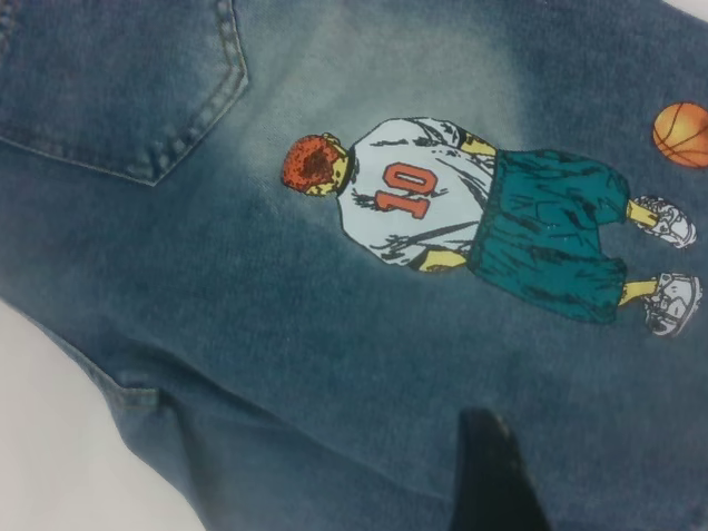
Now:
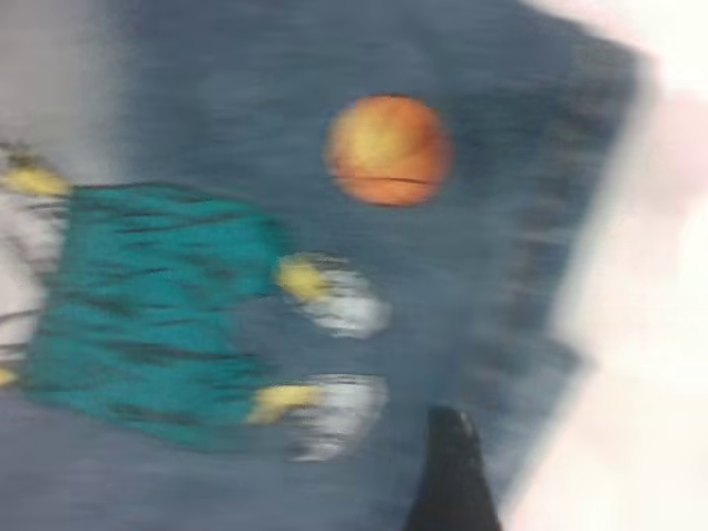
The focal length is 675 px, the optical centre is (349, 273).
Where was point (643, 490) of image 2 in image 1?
out of view
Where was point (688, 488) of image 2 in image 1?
out of view
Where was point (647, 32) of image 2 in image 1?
out of view
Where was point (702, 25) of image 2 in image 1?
out of view
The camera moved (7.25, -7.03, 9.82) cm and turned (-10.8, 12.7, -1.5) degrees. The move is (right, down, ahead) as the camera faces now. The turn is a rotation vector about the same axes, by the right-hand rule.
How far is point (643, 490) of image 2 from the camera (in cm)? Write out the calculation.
Match in image 1: out of view, so can't triangulate
Depth ≈ 21.6 cm
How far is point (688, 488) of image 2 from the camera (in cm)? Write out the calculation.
Match in image 1: out of view, so can't triangulate
Depth ≈ 21.7 cm
